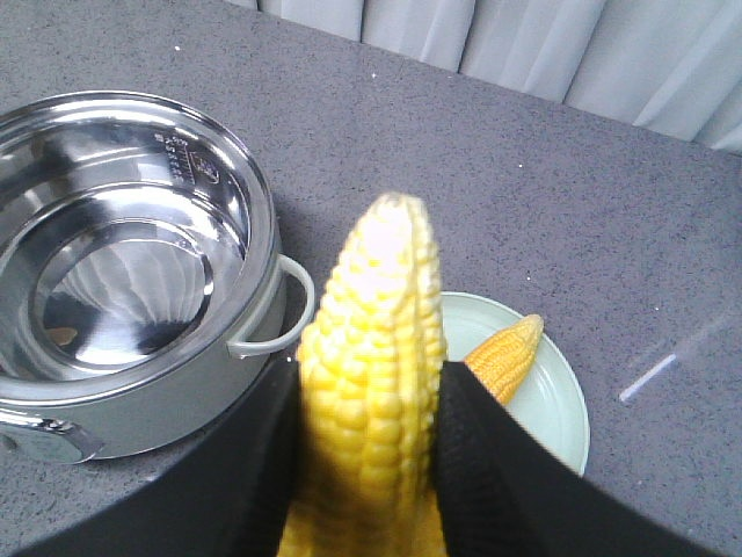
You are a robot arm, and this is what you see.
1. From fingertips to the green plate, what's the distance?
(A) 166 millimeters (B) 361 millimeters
B
